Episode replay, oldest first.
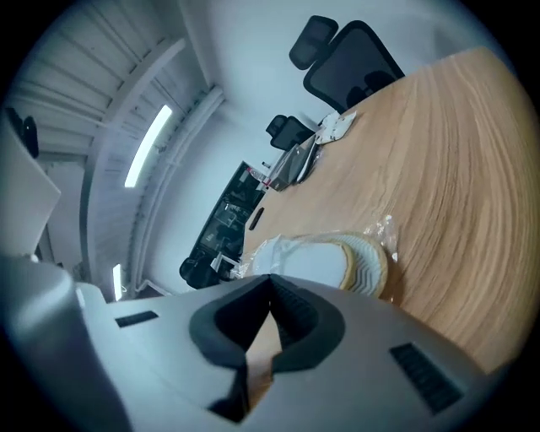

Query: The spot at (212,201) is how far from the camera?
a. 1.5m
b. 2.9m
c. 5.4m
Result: b. 2.9m
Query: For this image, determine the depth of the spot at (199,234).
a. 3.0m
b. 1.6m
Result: a. 3.0m
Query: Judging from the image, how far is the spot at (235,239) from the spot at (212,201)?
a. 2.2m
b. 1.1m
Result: b. 1.1m
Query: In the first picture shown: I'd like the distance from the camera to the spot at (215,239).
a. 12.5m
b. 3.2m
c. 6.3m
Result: b. 3.2m
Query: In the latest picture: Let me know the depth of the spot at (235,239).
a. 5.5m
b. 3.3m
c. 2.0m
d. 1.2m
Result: b. 3.3m
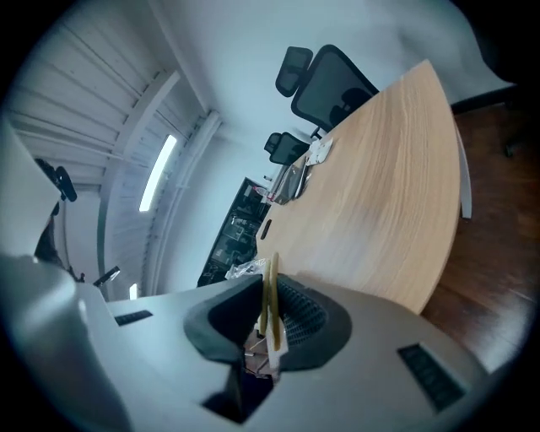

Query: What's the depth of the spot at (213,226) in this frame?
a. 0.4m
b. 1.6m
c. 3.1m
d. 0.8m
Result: c. 3.1m
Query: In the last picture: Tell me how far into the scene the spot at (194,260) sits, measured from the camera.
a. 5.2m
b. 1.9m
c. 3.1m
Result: c. 3.1m
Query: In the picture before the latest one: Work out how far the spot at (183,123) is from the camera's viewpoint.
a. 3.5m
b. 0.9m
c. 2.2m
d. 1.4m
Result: c. 2.2m
